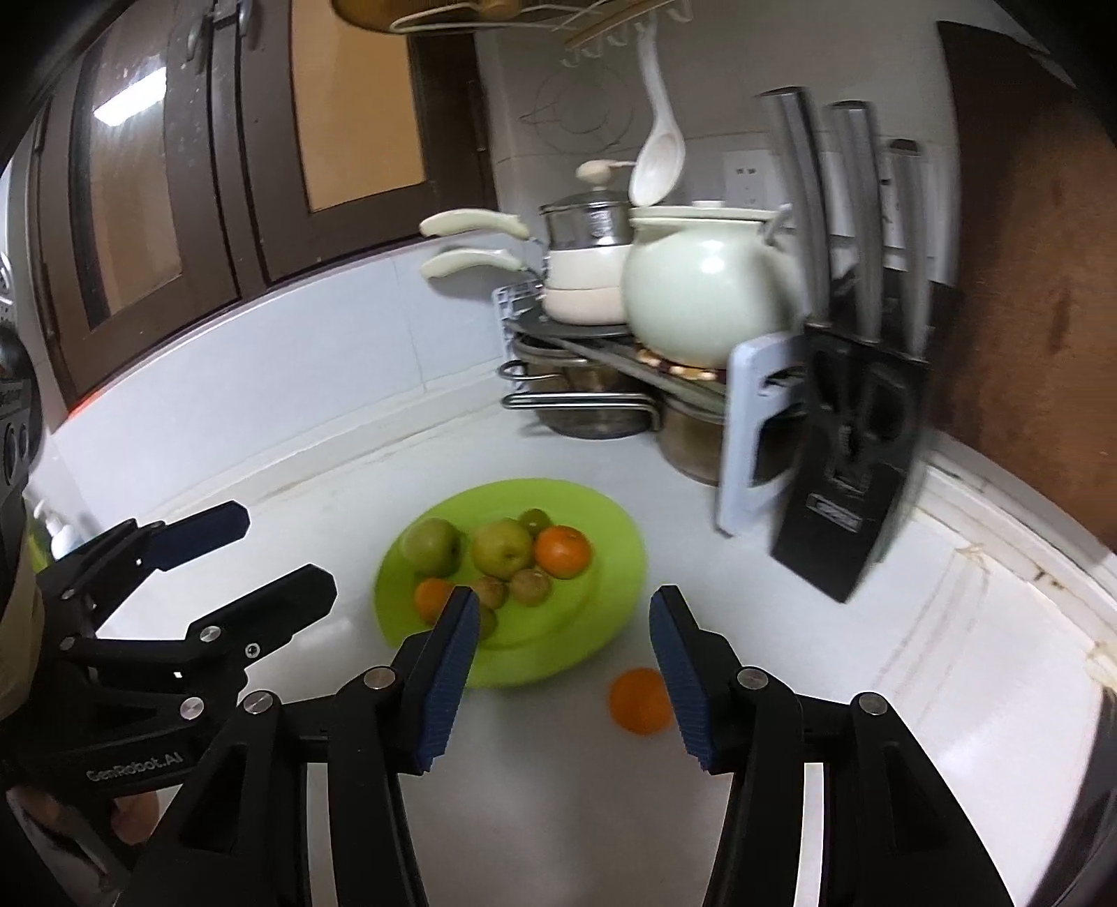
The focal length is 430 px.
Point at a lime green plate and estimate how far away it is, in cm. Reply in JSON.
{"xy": [600, 558], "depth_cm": 33.6}
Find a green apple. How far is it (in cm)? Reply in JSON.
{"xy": [502, 545], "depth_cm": 31.5}
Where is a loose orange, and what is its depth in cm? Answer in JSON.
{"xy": [641, 699], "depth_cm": 21.3}
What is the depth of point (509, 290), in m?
0.532
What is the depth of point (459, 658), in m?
0.096
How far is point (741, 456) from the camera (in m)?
0.290
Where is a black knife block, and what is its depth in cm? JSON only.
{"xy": [855, 447], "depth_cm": 22.6}
